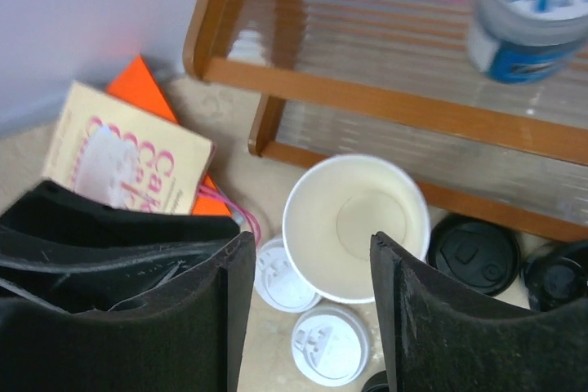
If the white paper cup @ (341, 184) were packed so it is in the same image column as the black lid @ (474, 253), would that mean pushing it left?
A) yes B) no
B) no
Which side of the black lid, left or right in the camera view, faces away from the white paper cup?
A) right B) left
A) right
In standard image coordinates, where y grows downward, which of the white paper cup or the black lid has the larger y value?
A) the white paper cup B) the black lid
B) the black lid
